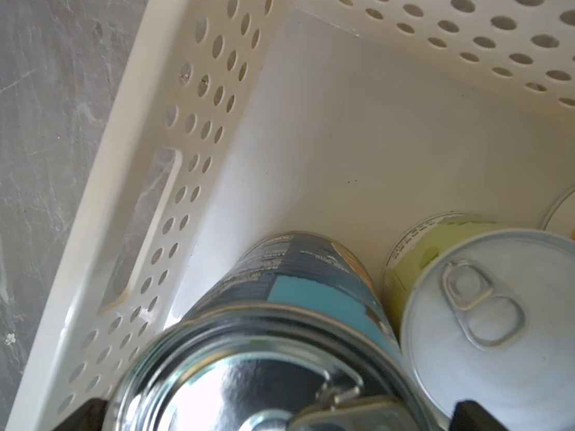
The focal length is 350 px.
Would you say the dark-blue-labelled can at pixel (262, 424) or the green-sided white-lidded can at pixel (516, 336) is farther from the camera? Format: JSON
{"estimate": "green-sided white-lidded can"}
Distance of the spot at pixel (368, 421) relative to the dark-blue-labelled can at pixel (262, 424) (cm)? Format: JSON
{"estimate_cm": 2.2}
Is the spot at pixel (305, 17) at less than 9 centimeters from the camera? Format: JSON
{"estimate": false}
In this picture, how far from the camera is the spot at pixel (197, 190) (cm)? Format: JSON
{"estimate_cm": 18.2}
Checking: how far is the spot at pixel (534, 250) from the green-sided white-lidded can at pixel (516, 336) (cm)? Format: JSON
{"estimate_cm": 2.9}
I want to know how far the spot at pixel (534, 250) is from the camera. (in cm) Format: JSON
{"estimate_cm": 12.4}
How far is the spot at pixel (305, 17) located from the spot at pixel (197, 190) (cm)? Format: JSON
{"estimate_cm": 10.0}
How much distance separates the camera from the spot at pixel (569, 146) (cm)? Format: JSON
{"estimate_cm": 17.2}
